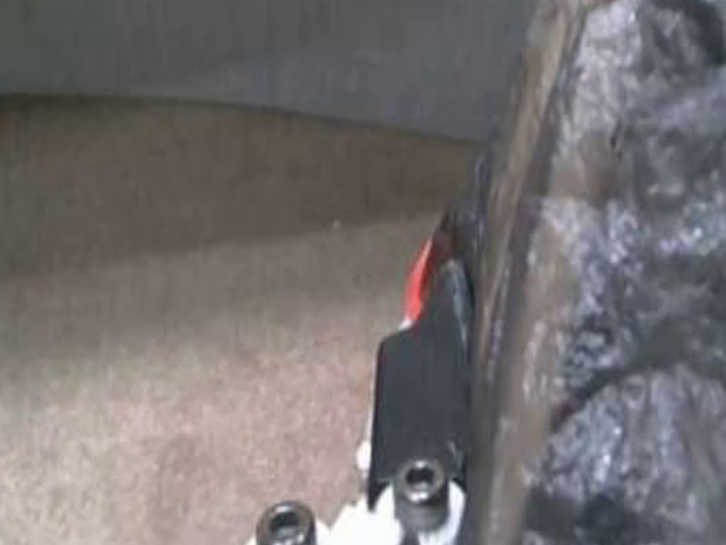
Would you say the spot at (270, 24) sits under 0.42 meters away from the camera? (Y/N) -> N
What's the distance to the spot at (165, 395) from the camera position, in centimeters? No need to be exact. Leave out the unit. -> 49
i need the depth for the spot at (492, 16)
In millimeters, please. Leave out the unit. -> 529
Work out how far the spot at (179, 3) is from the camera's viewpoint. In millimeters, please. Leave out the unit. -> 537
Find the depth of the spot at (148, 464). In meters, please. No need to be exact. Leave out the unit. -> 0.47
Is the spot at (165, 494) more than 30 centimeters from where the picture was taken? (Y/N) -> Y
